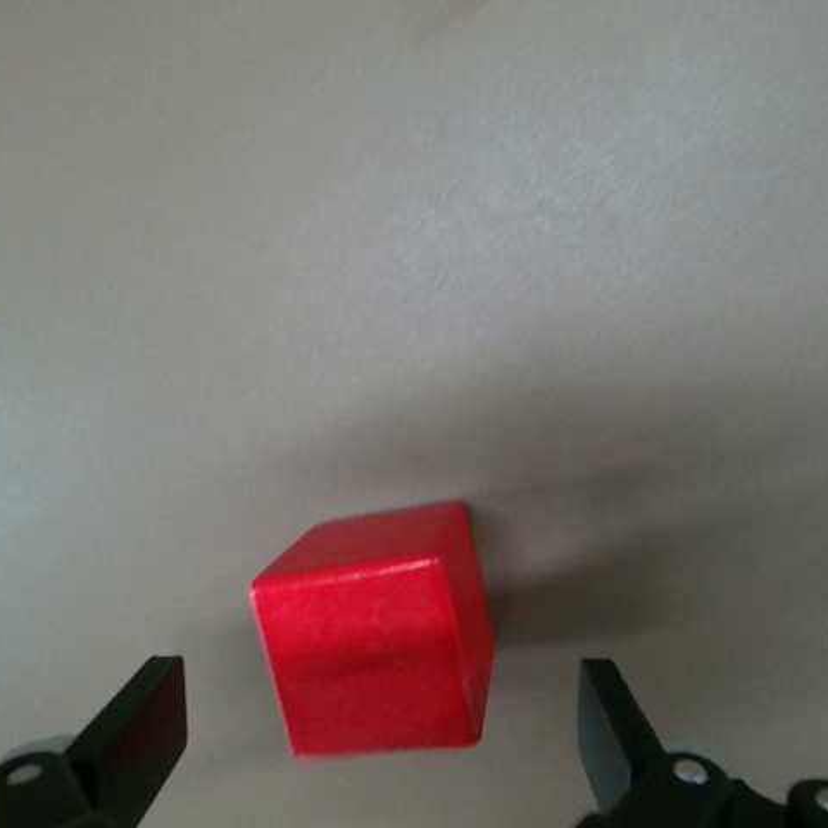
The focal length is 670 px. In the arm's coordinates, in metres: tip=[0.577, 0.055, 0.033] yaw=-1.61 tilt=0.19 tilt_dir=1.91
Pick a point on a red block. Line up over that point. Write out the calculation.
Red block: pixel (373, 616)
Going straight down, the gripper lands at: (384, 674)
Offset right in the picture ≈ -0.001 m
Offset up in the picture ≈ 0.019 m
Picture right, in the arm's axes = (cos(yaw), sin(yaw)) = (cos(-1.61), sin(-1.61)) = (-0.039, -0.999)
Picture up, in the arm's axes = (-sin(yaw), cos(yaw)) = (0.999, -0.039)
Move = offset right × picture right + offset up × picture up = -0.001 × (-0.039, -0.999) + 0.019 × (0.999, -0.039) = (0.019, 0.000) m
New position = tip + move = (0.577, 0.055) + (0.019, 0.000) = (0.596, 0.055) m
Distance to move = √(0.019² + 0.000²) = 0.019 m
Already lined up (within 0.02 m)? 0.019 < 0.02, so yes
